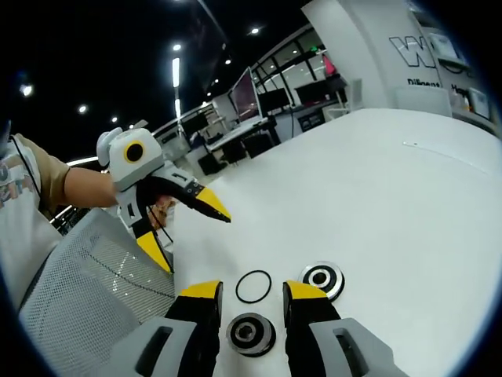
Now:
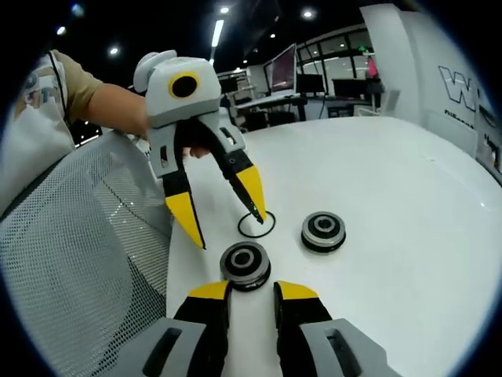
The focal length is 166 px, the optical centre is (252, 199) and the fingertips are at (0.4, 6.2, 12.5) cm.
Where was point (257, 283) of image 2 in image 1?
[264, 349]
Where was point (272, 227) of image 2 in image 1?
[269, 288]
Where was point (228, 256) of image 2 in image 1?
[232, 330]
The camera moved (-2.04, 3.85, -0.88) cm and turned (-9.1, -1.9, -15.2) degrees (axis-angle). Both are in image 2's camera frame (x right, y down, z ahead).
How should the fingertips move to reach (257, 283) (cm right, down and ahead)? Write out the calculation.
Same point in image 1: (264, 349)
Lens distortion: too large to triangulate
Estimated depth ≈ 11.9 cm
Right of the camera ≈ 0.4 cm
Down from the camera ≈ 6.6 cm
From the fingertips = (right, down, depth) − fingertips = (0.4, 6.6, 11.9) − (0.4, 6.2, 12.5) = (0.0, 0.4, -0.6) cm
Between the fingers? yes
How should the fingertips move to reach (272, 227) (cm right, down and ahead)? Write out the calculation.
Same point in image 1: (269, 288)
Lens distortion: too large to triangulate
Estimated depth ≈ 17.8 cm
Right of the camera = (x − centre x) × depth ÷ focal length = (272 − 252) × 17.8 ÷ 166 = 2.1 cm
Down from the camera = (y − centre y) × depth ÷ focal length = (227 − 199) × 17.8 ÷ 166 = 3.0 cm
From the fingertips = (right, down, depth) − fingertips = (2.1, 3.0, 17.8) − (0.4, 6.2, 12.5) = (1.7, -3.2, 5.3) cm
Between the fingers? no
